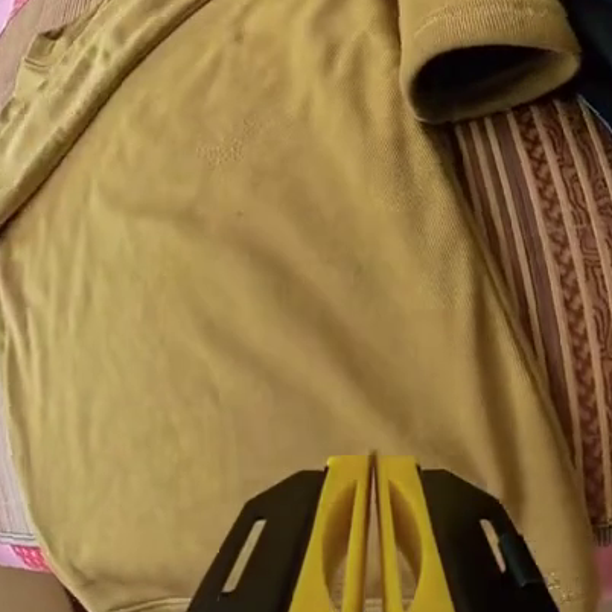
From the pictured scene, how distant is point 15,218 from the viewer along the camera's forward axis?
0.394 meters

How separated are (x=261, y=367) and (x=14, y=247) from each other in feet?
1.058

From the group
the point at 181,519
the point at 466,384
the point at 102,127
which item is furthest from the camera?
the point at 102,127

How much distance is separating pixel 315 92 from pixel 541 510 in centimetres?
24.5

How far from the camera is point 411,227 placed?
20.1cm

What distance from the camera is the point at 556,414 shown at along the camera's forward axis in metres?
0.164

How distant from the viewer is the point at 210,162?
270 mm

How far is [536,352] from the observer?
17.3cm

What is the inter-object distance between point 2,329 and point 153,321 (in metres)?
0.229

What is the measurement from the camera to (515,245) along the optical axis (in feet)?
0.610

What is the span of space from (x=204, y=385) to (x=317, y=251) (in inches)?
3.89

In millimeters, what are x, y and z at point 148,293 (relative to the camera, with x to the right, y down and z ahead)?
(-101, -13, 277)

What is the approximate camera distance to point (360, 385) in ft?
0.664

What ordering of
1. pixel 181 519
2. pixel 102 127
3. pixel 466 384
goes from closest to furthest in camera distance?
pixel 466 384
pixel 181 519
pixel 102 127

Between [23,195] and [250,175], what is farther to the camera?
[23,195]

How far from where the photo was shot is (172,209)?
0.909 feet

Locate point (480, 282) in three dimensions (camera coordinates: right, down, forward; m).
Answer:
(0.075, -0.014, 0.182)

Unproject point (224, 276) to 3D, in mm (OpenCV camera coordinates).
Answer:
(-46, -18, 249)

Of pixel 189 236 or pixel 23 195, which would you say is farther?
pixel 23 195

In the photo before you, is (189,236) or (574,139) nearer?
(574,139)

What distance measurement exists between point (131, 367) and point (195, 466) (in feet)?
0.270

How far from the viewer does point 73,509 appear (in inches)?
11.80

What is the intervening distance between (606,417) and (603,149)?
127 millimetres
